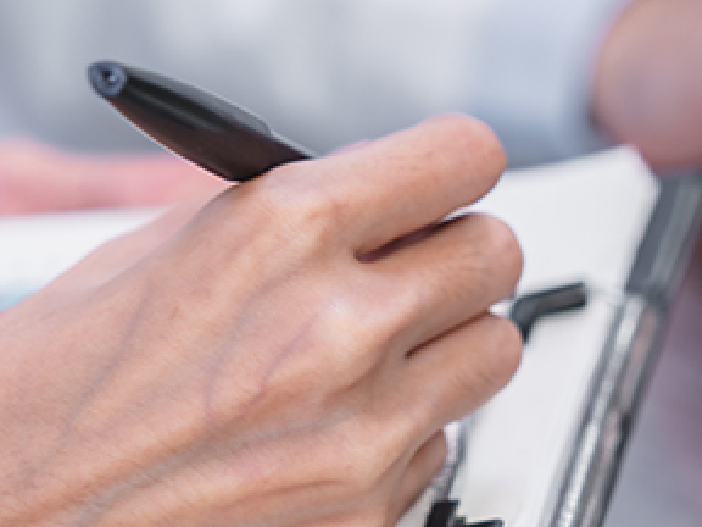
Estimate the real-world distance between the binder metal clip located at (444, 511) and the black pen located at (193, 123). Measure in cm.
8.6
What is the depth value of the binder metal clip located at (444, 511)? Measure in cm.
32.9
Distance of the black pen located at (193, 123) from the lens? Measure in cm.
29.1
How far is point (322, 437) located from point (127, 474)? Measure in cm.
3.4
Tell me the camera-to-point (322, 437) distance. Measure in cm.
31.7
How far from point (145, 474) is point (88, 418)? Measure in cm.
1.4
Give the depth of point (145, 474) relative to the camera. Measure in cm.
31.3
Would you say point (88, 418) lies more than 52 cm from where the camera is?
No
